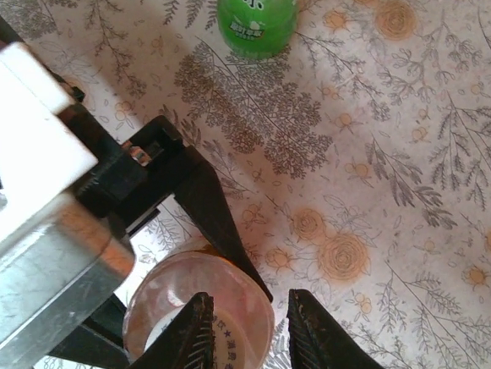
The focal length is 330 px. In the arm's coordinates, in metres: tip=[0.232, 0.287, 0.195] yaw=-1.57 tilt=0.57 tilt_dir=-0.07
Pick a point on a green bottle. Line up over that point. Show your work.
Green bottle: at (257, 19)
Going straight down, the gripper lands at: (248, 282)
Offset right in the picture ≈ 0.013 m
Offset up in the picture ≈ 0.171 m
Picture right, in the arm's axes = (cos(yaw), sin(yaw)) = (cos(-1.57), sin(-1.57)) = (0.001, -1.000)
Picture up, in the arm's axes = (-sin(yaw), cos(yaw)) = (1.000, 0.001)
Move = offset right × picture right + offset up × picture up = 0.013 × (0.001, -1.000) + 0.171 × (1.000, 0.001) = (0.171, -0.013) m
New position = tip + move = (0.232, 0.287) + (0.171, -0.013) = (0.403, 0.274) m
Length of the move = √(0.171² + (-0.013)²) = 0.171 m
Lined up to begin with (within 0.02 m)? 0.171 ≥ 0.02, so no
